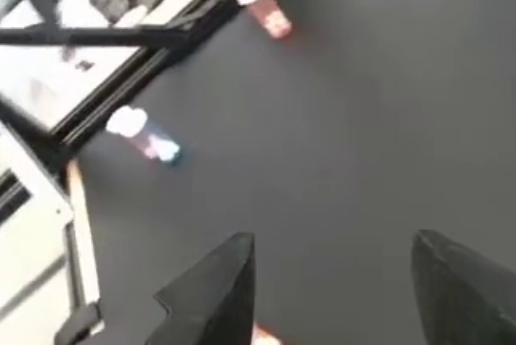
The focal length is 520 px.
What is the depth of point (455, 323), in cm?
8.4
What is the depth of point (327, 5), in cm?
53.6
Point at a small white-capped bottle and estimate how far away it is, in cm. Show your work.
Location: (129, 124)
Endpoints: (114, 112), (179, 156)
Size in pixels = √((179 - 114)² + (156 - 112)²) = 78 px
Actual size ≈ 7.7 cm
Distance from the camera = focal length · actual size / size in pixels = 520 · 7.7 / 78 = 51.3 cm
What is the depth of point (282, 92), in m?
0.50
